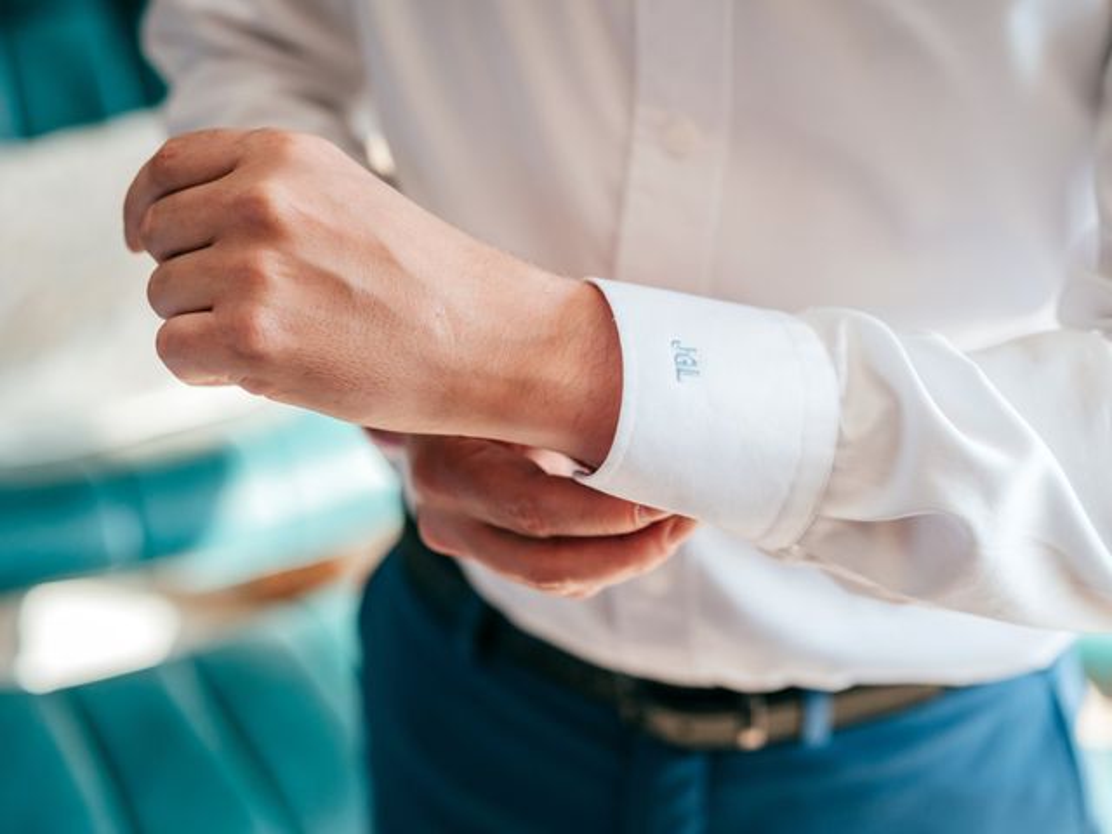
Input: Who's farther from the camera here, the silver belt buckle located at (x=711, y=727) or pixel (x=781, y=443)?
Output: The silver belt buckle located at (x=711, y=727)
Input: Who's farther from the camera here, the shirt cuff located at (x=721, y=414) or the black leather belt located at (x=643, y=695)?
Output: The black leather belt
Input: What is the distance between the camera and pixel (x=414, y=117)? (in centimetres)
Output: 80.4 cm
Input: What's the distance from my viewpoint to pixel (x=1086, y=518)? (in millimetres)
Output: 648 mm
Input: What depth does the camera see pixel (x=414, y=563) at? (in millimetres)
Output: 930 mm
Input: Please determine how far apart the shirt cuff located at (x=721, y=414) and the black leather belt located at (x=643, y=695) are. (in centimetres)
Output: 22.5 cm
